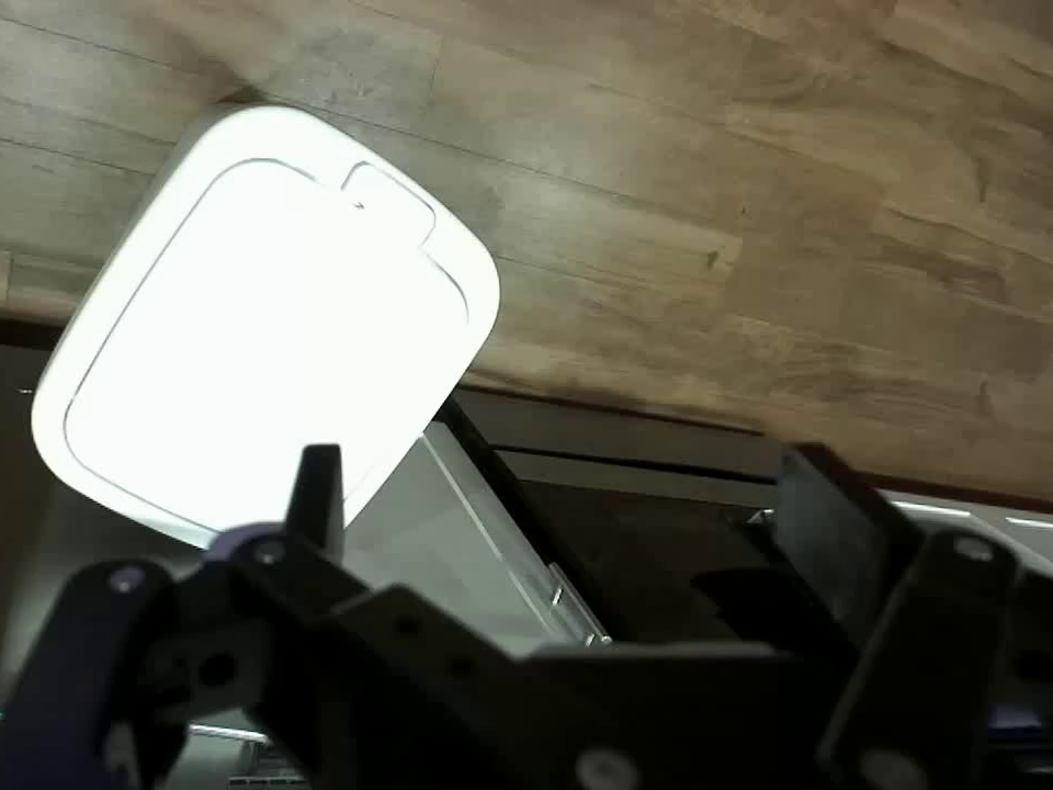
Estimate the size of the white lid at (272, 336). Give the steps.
Actual size ≈ 38.1 cm
Edge pixels: (149, 525), (386, 163)
Size in pixels = √((386 − 149)² + (525 − 163)²) = 433 px
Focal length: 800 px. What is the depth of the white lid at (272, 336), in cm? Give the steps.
Depth = focal length × actual size / size in pixels = 800 × 38.1 / 433 = 70.4 cm
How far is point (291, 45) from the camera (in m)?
1.148
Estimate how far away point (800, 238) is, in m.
1.498
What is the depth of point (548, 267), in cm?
139.3
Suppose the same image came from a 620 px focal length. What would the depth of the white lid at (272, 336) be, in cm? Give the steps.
Depth = focal length × actual size / size in pixels = 620 × 38.1 / 433 = 54.6 cm
